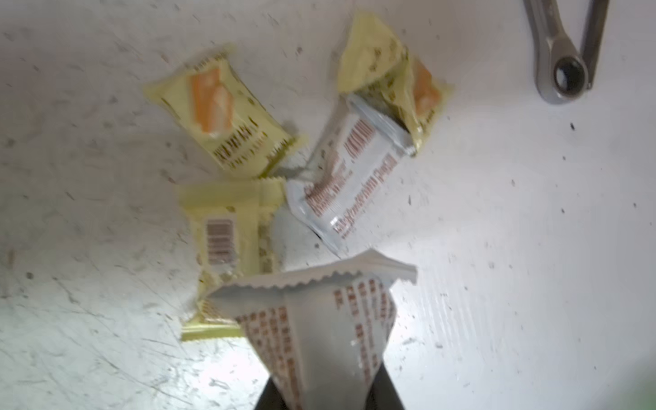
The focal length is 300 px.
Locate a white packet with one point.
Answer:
(320,326)

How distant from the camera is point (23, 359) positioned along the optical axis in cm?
16.1

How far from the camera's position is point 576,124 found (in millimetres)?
216

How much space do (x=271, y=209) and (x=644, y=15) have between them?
1.009 feet

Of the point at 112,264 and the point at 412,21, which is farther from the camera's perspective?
the point at 412,21

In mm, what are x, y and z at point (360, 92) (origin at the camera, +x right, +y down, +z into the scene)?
(18, -60, 173)

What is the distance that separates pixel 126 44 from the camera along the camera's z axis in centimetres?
16.7

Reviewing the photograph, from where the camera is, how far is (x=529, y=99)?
209 millimetres

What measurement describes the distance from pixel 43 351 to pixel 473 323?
253mm

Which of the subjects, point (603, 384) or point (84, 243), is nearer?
point (84, 243)

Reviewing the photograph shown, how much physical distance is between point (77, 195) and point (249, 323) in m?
0.149

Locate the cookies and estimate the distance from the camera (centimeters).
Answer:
(222, 110), 15.6 centimeters

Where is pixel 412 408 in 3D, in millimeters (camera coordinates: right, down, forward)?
(55, 124, 198)

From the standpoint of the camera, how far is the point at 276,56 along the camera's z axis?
181mm

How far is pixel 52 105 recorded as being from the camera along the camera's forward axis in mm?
161

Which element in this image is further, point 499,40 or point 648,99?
point 648,99

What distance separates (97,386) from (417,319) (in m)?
0.188

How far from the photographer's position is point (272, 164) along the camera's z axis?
16.4 centimetres

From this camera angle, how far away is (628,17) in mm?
222
